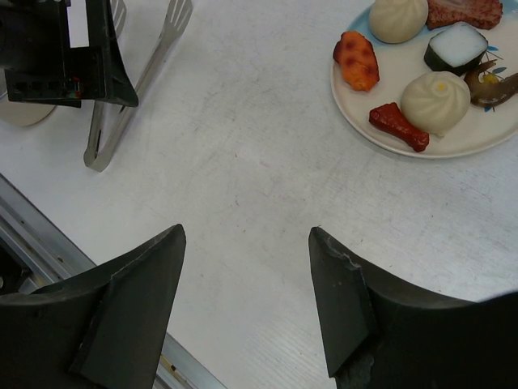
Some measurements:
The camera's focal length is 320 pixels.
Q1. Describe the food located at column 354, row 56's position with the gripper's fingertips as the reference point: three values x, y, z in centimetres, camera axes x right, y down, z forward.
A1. 10.8, -16.8, 18.5

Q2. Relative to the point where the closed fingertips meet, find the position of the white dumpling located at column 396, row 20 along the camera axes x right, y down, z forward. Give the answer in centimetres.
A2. 14.9, -20.2, 17.6

